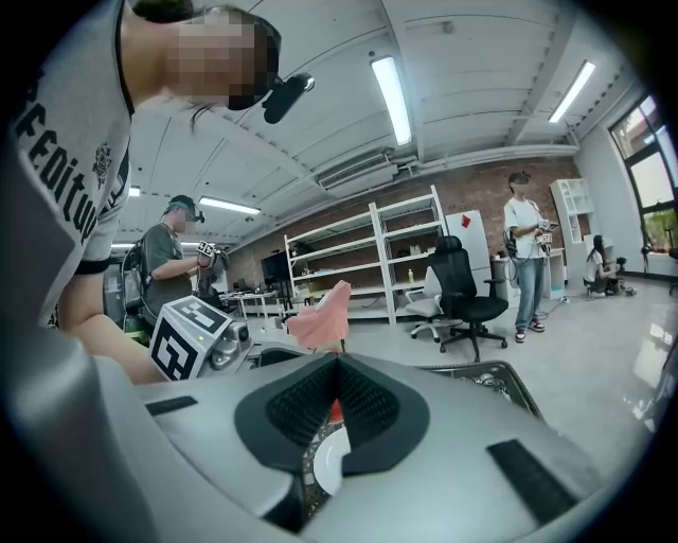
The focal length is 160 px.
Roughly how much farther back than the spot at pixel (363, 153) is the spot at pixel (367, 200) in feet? Around 2.7 feet deeper.
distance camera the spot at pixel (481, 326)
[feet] Approximately 3.7 feet.
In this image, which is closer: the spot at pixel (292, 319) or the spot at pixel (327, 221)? I'd say the spot at pixel (292, 319).
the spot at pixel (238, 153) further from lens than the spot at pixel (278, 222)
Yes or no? No.
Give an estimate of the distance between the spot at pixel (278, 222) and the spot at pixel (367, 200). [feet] About 7.6 feet apart.
